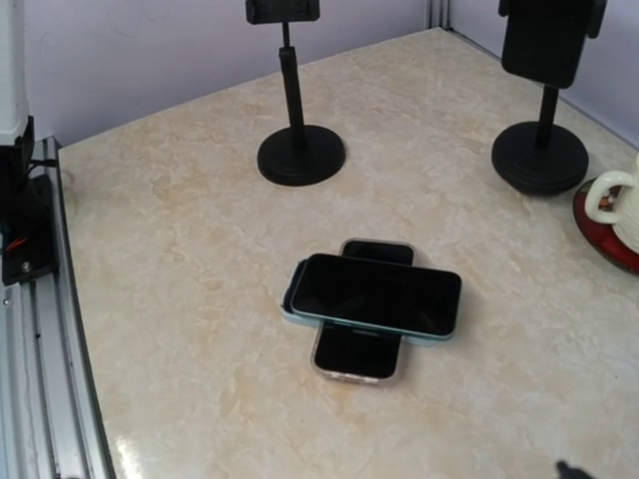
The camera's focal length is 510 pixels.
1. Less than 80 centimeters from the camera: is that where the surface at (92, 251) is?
yes
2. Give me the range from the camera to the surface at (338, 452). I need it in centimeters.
Roughly 38.3 centimeters.
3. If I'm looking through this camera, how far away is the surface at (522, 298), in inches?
It's roughly 18.4 inches from the lens.
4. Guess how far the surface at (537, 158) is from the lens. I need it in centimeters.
About 54.5 centimeters from the camera.
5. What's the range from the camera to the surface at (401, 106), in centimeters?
Looks like 71.6 centimeters.
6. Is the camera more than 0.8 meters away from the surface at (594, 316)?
no
